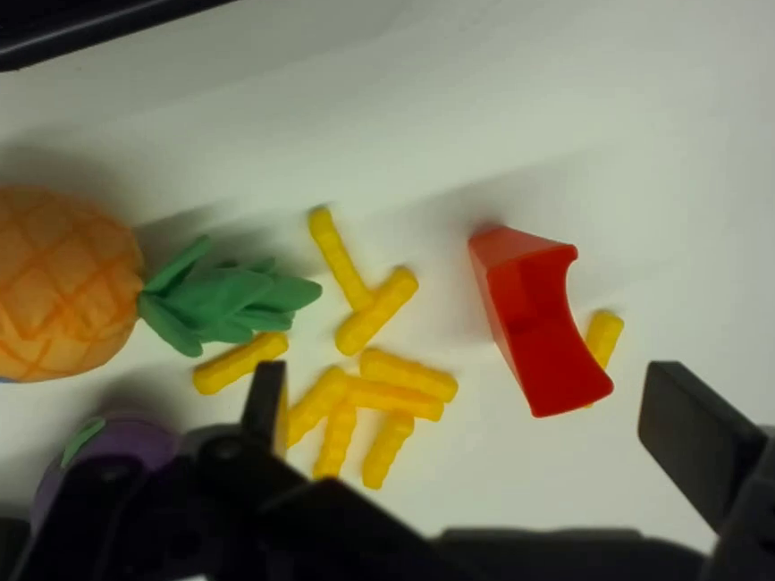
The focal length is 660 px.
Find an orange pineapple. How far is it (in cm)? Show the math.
Pixel: (13, 275)
Endpoints: (0, 379), (31, 186)
Span in pixels = √((31 − 0)² + (379 − 186)²) = 195 px
Physical span ≈ 7.9 cm
Distance = focal length × physical span / span in pixels = 660 × 7.9 / 195 = 26.7 cm
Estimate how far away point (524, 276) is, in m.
0.324
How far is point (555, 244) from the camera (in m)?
0.267
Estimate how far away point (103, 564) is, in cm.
8.8
